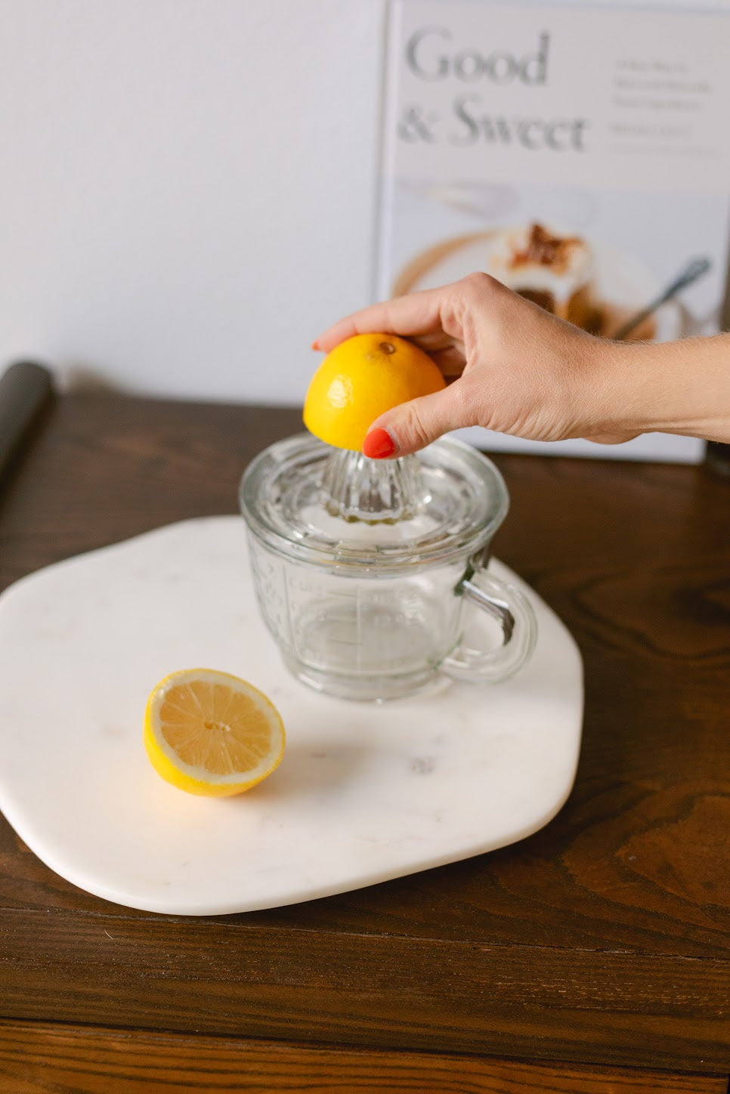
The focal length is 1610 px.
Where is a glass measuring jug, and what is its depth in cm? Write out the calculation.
Pixel: (380, 566)
Edges: (242, 478), (524, 659)
Span in pixels = √((524 − 242)² + (659 − 478)²) = 335 px
True span ≈ 16.0 cm
Depth = focal length × true span / span in pixels = 1610 × 16.0 / 335 = 76.9 cm
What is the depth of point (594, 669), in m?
0.800
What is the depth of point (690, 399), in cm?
71.1
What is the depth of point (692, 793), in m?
0.736
